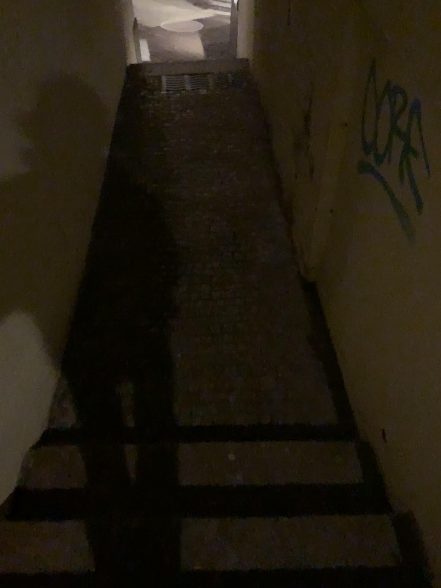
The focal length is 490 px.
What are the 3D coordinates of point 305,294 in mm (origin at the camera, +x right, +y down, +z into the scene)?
(483, 35, 2756)

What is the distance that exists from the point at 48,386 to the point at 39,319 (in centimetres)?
32

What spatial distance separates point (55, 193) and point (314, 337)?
151 centimetres

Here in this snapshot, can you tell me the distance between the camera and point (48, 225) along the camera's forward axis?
2.31 m

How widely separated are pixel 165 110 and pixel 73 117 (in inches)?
69.4

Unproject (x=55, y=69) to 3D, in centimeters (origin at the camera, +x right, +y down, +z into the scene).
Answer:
(-87, -116, 261)

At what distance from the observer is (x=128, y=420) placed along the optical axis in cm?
219

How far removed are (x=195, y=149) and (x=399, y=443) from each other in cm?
296

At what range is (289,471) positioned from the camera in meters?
1.88

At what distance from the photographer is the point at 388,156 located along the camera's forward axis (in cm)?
161

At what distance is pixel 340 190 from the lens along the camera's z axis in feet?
7.17

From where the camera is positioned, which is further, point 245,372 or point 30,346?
point 245,372

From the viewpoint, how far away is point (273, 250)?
305cm

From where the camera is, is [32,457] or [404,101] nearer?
[404,101]

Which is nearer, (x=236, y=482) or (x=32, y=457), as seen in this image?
(x=236, y=482)

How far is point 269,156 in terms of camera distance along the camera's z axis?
3854mm

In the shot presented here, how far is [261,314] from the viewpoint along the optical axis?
8.69ft

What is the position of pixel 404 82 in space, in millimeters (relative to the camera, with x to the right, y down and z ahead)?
(515, -572, 1367)

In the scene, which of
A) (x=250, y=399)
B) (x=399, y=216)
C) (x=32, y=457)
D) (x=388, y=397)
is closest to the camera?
(x=399, y=216)

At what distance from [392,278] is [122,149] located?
2948 mm

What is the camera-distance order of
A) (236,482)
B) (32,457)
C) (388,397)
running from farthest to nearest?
1. (32,457)
2. (236,482)
3. (388,397)

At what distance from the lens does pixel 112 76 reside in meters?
4.39

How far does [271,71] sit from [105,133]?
140cm
